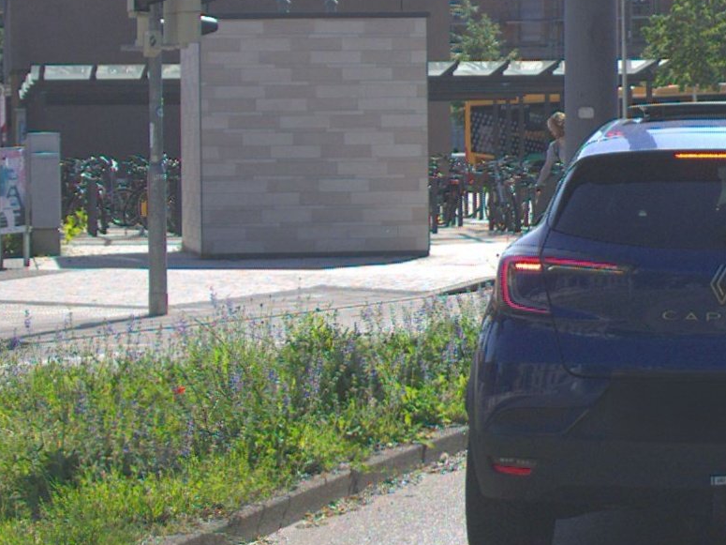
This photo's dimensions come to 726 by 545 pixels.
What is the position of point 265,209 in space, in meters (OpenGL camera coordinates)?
(-1.15, 0.73, -37.86)

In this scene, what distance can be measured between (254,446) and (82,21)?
5341 cm

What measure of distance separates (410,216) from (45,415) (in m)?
23.7

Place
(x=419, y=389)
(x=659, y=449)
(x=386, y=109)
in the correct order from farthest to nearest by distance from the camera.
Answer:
(x=386, y=109), (x=419, y=389), (x=659, y=449)

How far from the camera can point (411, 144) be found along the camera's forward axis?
38.0 meters

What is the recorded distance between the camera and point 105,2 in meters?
66.2

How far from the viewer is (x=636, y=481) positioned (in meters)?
10.2

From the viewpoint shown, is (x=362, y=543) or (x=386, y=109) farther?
(x=386, y=109)

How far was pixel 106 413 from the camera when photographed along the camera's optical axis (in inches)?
483

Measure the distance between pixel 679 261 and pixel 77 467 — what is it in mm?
2834

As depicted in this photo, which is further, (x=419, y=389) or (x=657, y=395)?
(x=419, y=389)

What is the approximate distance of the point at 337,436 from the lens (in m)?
13.2

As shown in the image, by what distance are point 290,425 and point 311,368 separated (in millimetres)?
1465

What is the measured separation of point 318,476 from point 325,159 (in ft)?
83.2

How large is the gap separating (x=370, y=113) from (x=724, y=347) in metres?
27.9

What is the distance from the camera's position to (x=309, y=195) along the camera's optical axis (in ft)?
124

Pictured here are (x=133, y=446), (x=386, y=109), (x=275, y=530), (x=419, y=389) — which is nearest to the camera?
(x=275, y=530)

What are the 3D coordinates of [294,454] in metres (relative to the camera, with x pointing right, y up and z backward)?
(-0.27, -0.72, -12.89)

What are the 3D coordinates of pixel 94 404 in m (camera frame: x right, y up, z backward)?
(-1.21, -0.59, -14.49)

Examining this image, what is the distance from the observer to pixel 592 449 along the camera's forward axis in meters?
10.2

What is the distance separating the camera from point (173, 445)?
39.7 ft

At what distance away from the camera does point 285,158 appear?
3786 cm

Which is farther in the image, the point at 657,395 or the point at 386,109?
the point at 386,109
